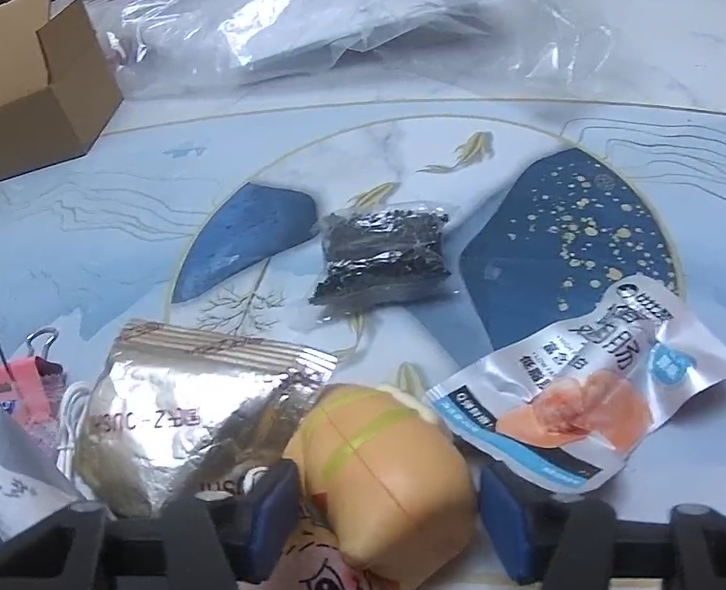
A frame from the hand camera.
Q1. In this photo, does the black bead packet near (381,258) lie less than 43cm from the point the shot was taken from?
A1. Yes.

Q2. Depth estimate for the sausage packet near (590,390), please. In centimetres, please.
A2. About 19.2cm.

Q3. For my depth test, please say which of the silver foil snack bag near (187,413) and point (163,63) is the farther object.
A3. Point (163,63).

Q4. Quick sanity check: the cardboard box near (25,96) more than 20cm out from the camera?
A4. Yes.

